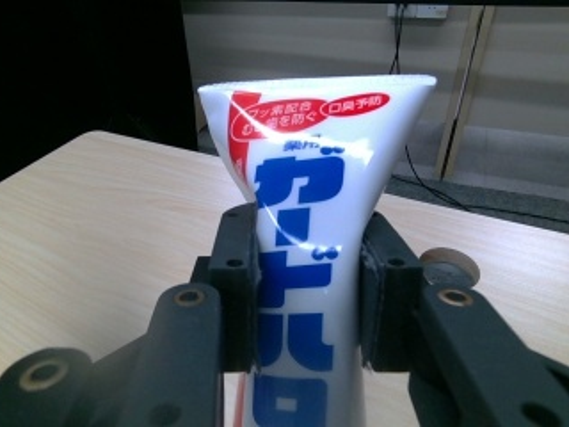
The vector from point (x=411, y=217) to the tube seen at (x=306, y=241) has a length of 0.329 m.
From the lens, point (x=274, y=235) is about 0.090 m away.
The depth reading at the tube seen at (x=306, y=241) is 0.088 m.
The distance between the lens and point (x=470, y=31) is 1.148 m.
